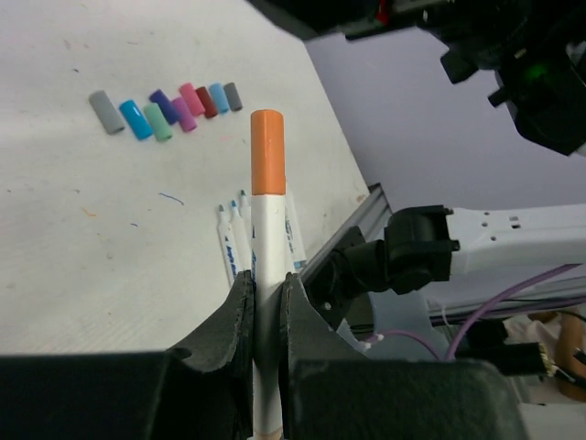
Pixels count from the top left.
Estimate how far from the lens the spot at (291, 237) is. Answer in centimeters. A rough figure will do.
41 cm.
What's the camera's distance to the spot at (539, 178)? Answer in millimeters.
605 mm.
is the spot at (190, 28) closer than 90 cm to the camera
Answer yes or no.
Yes.
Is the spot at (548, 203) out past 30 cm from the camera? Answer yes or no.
Yes.
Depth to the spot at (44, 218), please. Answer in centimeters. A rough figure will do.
21 cm.
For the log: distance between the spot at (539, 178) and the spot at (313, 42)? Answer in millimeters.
473 mm.
